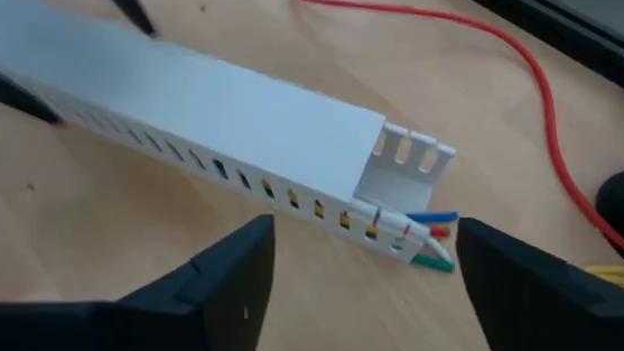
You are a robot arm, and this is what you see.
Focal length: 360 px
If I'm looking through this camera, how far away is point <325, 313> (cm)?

I'd estimate 17.3 cm.

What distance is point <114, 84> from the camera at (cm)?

Its depth is about 18.7 cm.

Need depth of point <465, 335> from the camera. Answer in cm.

16.3 cm, roughly.

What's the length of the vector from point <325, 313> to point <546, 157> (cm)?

They're about 15.3 cm apart.

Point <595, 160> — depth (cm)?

I'd say 20.2 cm.

